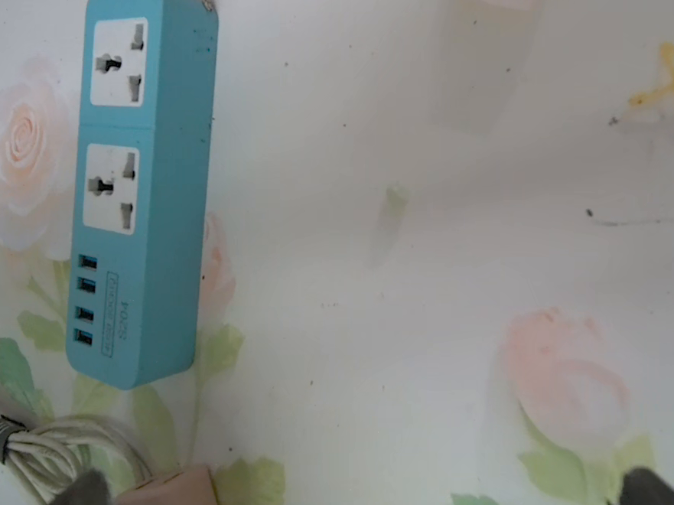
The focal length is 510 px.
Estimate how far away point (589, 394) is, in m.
0.16
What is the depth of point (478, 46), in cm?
17.7
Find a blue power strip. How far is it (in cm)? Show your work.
Pixel: (151, 29)
Edge pixels: (77, 181), (206, 189)
Apparent span = sqrt((206 - 77)^2 + (189 - 181)^2) = 129 px
Physical span ≈ 5.6 cm
Depth = focal length * physical span / apparent span = 510 * 5.6 / 129 = 22.1 cm
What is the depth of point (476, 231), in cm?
17.8
